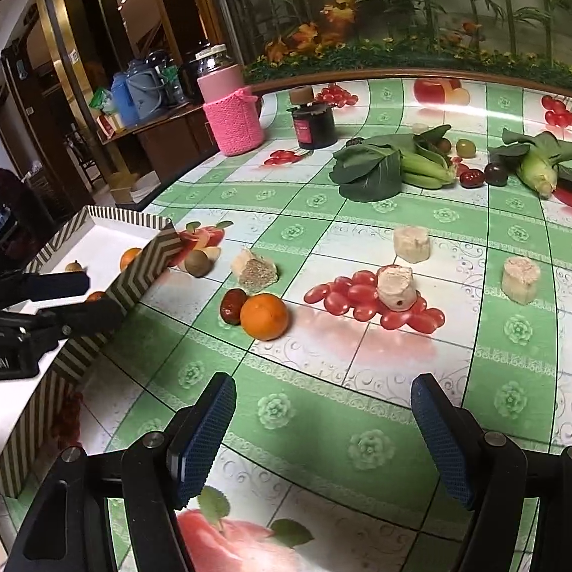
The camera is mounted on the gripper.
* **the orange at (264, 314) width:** 3.2 centimetres
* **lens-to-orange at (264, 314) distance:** 18.6 centimetres
